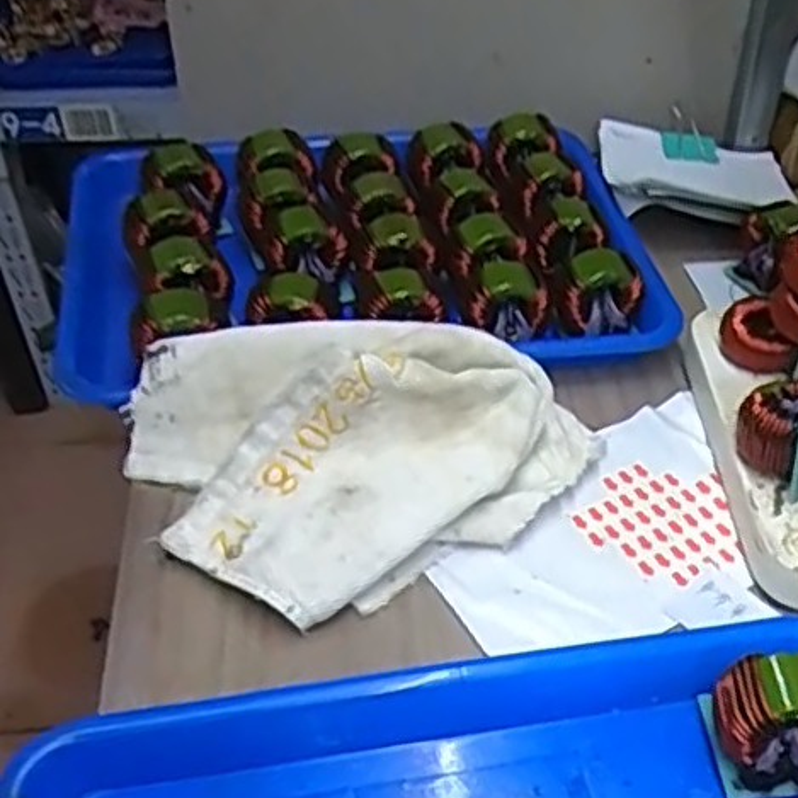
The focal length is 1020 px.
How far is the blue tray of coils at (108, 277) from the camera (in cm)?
60.5
